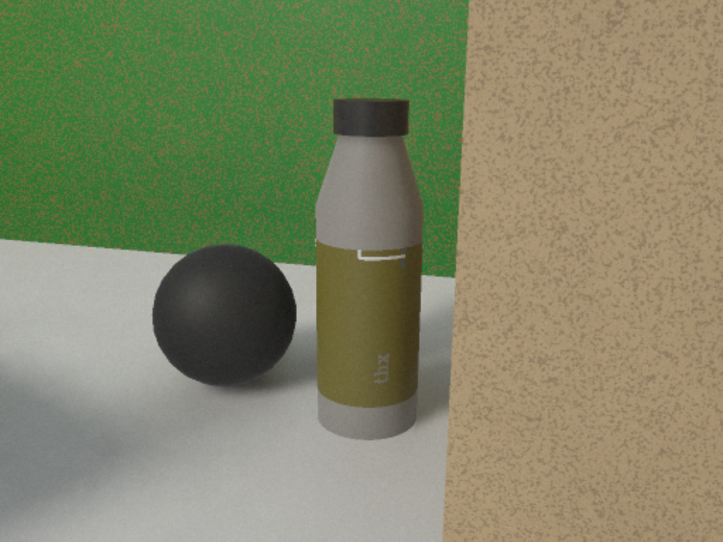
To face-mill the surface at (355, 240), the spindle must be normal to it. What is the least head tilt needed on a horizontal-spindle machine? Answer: 0°.
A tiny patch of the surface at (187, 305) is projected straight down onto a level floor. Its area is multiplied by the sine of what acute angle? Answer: 26°.
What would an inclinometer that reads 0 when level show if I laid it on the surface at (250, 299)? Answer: 63°.
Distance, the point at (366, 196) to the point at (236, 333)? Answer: 9 centimetres.
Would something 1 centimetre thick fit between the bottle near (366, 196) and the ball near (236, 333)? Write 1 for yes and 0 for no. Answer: 1
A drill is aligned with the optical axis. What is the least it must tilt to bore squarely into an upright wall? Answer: 16°.
